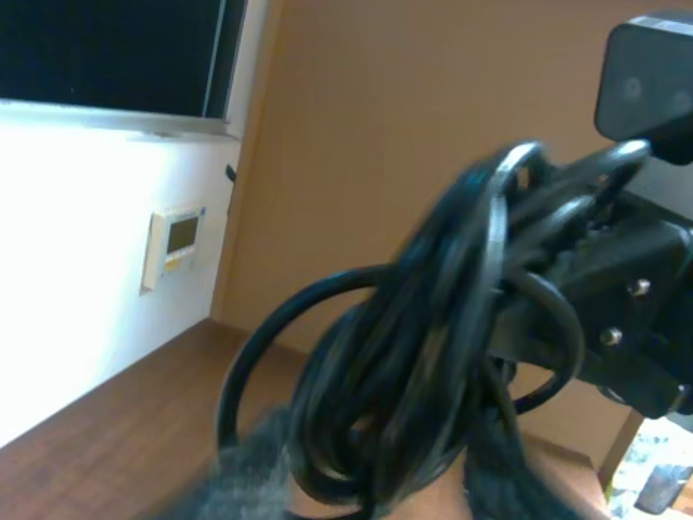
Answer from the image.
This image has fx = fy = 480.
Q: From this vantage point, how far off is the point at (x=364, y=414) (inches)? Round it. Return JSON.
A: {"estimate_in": 4}
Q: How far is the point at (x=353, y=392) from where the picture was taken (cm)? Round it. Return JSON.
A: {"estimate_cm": 11}
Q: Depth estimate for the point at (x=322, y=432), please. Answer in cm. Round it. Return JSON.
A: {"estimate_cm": 11}
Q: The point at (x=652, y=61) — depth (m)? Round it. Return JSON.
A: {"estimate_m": 0.15}
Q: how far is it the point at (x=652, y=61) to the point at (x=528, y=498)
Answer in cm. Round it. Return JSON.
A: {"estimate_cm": 16}
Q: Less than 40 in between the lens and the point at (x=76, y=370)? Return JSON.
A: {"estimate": true}
